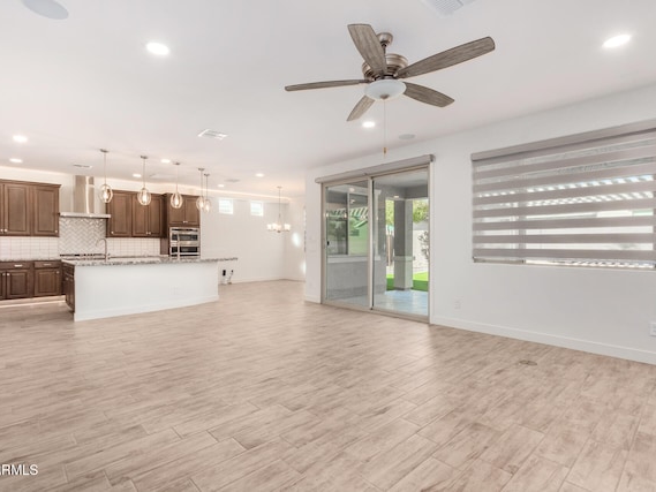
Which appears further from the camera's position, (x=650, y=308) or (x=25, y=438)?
(x=650, y=308)

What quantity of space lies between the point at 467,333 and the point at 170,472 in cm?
405

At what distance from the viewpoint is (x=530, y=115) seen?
14.6 ft

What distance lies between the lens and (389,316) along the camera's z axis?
19.9 feet

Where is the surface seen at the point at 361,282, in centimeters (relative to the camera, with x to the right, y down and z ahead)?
(64, 71, 675)

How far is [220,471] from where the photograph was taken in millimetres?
1919

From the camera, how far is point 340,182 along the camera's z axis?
7026 millimetres

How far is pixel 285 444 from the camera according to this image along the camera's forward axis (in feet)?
7.16

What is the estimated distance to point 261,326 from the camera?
5.32 m

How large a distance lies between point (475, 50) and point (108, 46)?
9.11 ft

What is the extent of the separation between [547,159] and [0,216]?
957cm

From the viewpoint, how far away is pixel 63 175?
315 inches

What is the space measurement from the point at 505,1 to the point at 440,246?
137 inches

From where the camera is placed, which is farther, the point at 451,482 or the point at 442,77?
the point at 442,77

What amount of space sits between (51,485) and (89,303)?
4.68 metres

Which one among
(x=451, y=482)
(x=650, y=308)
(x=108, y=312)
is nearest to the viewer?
(x=451, y=482)

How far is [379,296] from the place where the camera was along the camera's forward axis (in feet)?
21.5

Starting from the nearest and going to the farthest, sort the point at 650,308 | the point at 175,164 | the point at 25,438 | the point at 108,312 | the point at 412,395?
the point at 25,438
the point at 412,395
the point at 650,308
the point at 108,312
the point at 175,164

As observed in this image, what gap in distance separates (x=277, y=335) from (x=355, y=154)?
3.51 meters

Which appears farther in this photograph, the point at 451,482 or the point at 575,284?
the point at 575,284

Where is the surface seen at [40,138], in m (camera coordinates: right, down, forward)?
(-4.31, -1.61, 5.26)

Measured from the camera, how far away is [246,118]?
14.6ft

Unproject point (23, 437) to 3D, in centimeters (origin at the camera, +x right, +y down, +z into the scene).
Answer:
(-194, 122, 224)
